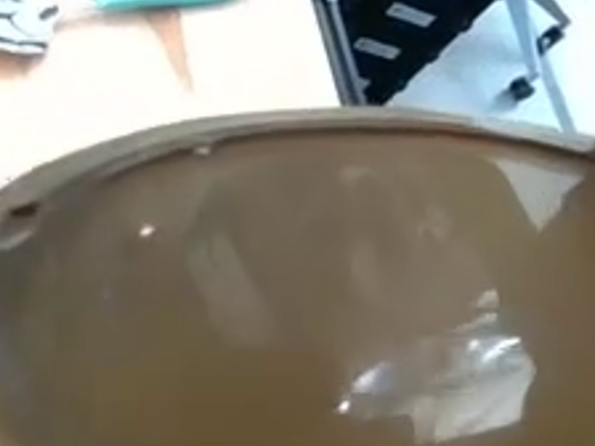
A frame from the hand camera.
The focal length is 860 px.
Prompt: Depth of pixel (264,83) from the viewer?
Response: 48.0 cm

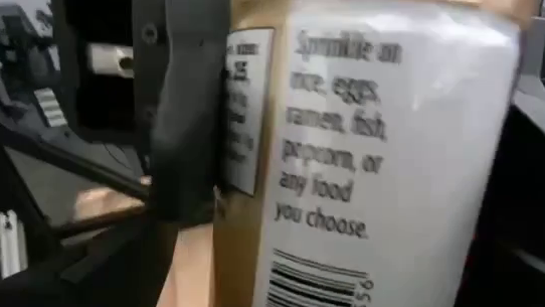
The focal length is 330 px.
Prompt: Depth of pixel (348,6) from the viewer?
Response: 5.4 cm

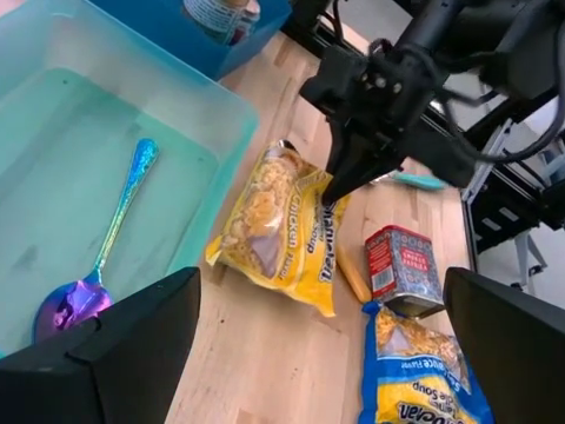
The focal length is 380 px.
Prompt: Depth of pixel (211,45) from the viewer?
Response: 36.7 cm

